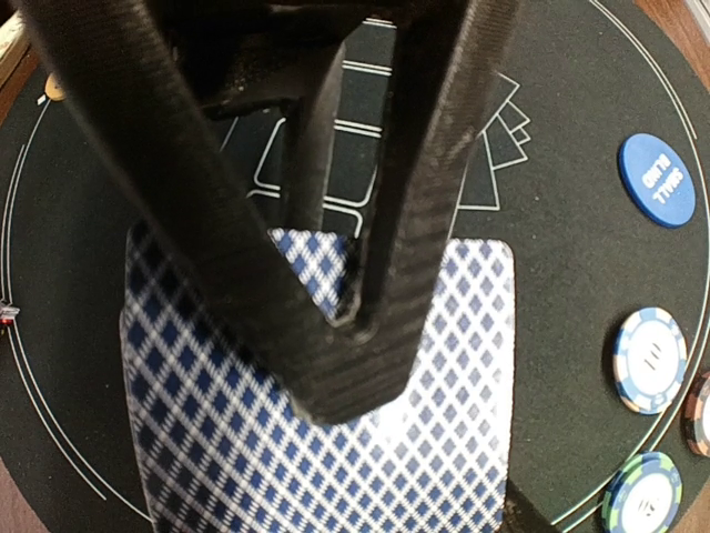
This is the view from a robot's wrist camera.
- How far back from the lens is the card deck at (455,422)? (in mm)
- 57mm
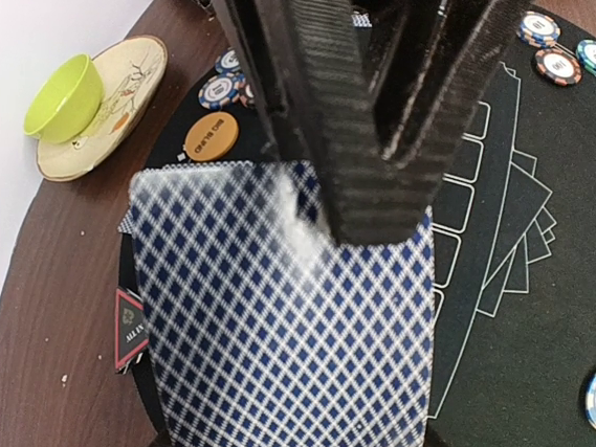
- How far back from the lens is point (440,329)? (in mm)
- 181mm
